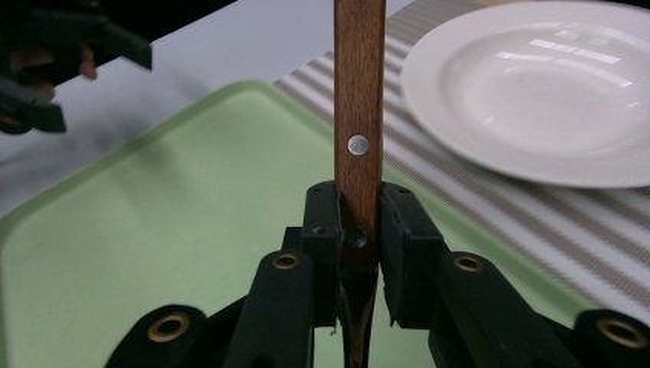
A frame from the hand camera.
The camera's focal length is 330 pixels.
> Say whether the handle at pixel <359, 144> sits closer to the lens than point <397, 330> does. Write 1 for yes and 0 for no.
1
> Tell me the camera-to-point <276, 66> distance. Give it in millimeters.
372 mm
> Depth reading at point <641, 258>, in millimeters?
181 mm
